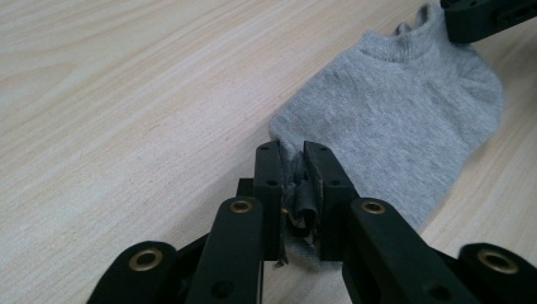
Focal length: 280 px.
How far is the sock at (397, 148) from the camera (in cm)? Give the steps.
Actual span ≈ 7.5 cm
Endpoints: (328, 66), (441, 199)
Span in the image = √((441 - 328)² + (199 - 66)²) = 175 px
Distance = focal length × actual span / span in the image = 280 × 7.5 / 175 = 12.0 cm
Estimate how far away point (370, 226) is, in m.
0.062
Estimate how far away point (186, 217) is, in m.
0.117
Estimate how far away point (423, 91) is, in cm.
13.5
